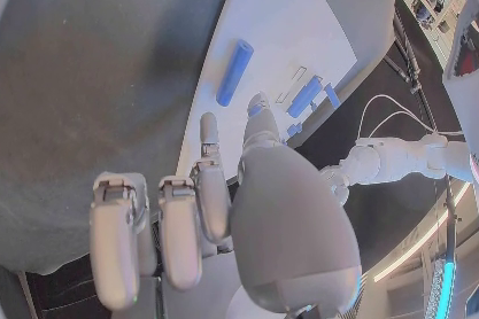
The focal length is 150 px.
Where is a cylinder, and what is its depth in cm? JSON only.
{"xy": [232, 72], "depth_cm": 11.7}
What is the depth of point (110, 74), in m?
0.072
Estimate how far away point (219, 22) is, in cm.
9.1
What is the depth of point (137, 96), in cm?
10.0
